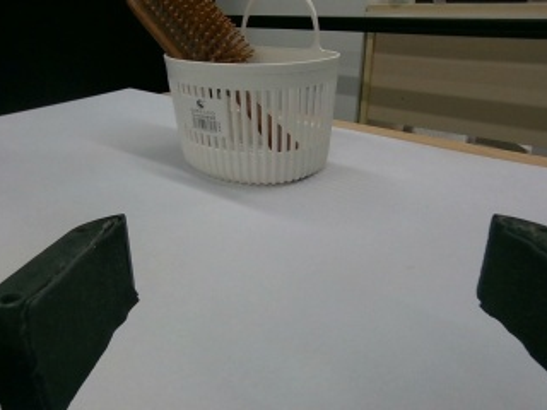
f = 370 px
Depth reading at the surface at <541, 292>, in centimeters?
Answer: 7.6 cm
Depth reading at the surface at <392, 46>, in centimeters?
Answer: 135.6 cm
Depth reading at the surface at <161, 110>, in centimeters?
Answer: 55.0 cm
